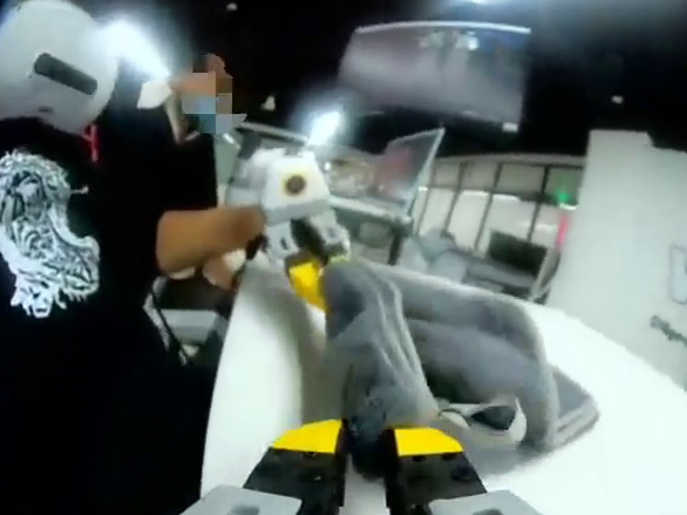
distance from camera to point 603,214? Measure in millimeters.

1881

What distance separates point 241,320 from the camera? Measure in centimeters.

25.4

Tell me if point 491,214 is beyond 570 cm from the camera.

no

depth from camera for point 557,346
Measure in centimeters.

45.8

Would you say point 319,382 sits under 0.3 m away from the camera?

yes

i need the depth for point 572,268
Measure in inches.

83.9

